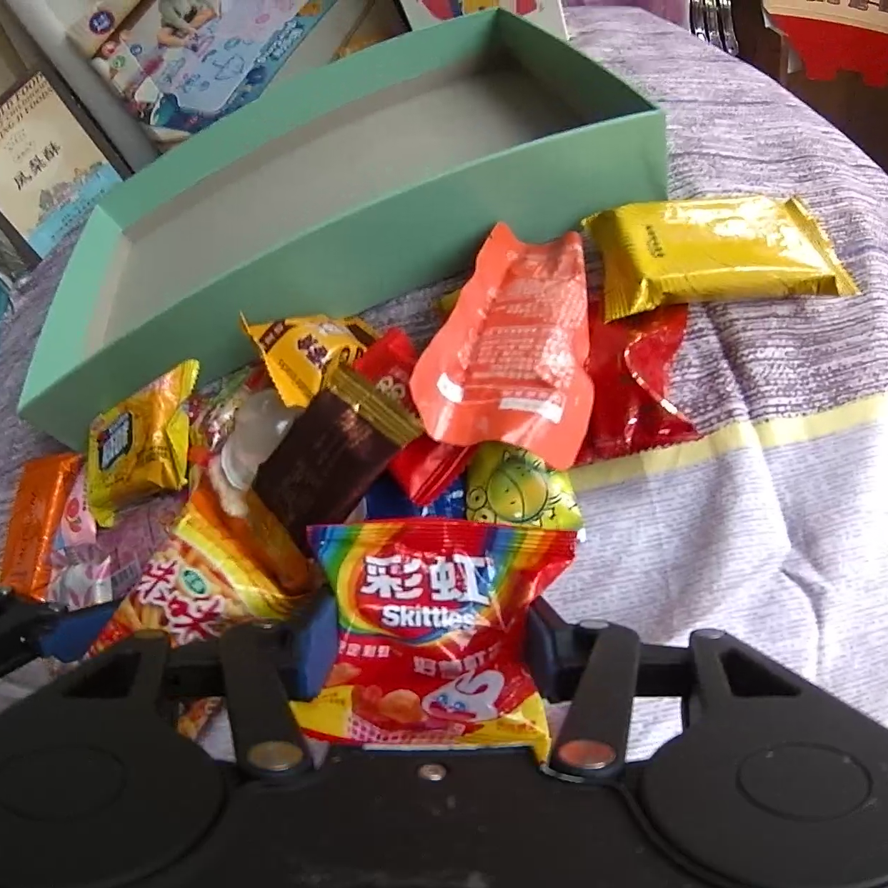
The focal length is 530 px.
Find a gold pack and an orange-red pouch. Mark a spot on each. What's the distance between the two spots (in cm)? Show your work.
Gold pack: at (715, 251), depth ≈ 17.8 cm
Orange-red pouch: at (509, 358), depth ≈ 16.8 cm
Offset across the image ≈ 10.3 cm
Depth offset = 17.8 - 16.8 = 1.0 cm
Distance = √(offset across the image² + depth offset²) = √(10.3² + 1.0²) = 10.3 cm
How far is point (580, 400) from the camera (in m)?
0.160
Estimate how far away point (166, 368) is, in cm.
25.5
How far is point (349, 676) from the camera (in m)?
0.126
